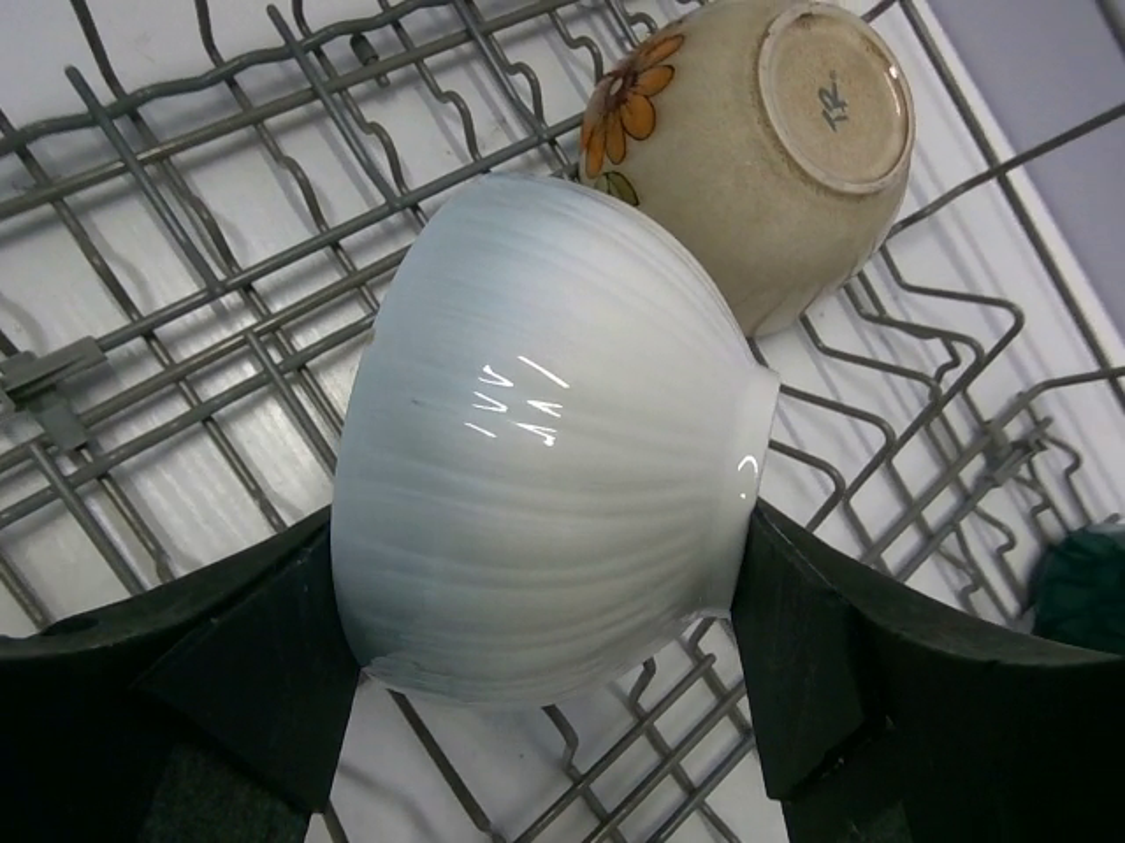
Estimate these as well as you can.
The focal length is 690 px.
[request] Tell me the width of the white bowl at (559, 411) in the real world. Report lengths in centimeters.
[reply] 7.2
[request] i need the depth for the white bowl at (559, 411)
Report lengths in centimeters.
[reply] 10.8
